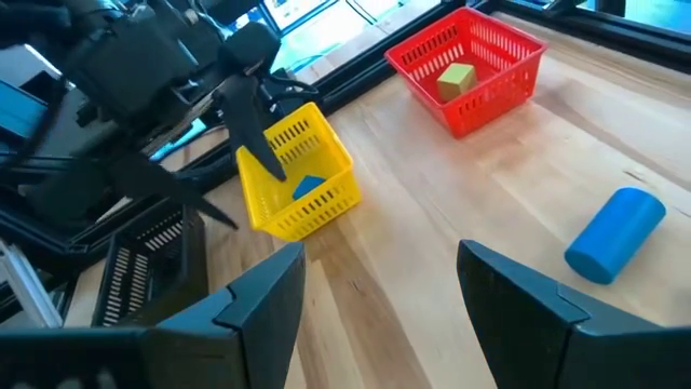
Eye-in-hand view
**Question:** Select down or up: on screen, which way is the blue block @ 615,233 from the red tray @ 469,38?
a. up
b. down
**Answer:** b

**Question:** Left or right: which way does the red tray @ 469,38 travel to reach the yellow tray @ 308,147 in this shot?
a. left
b. right
**Answer:** a

**Question:** To get to the cube @ 457,80 in this view, which way must the blue block @ 615,233 slide, left or right?
a. right
b. left
**Answer:** b

**Question:** Quick one: in the image, is the cube @ 457,80 down or up from the yellow tray @ 308,147?
a. down
b. up
**Answer:** b

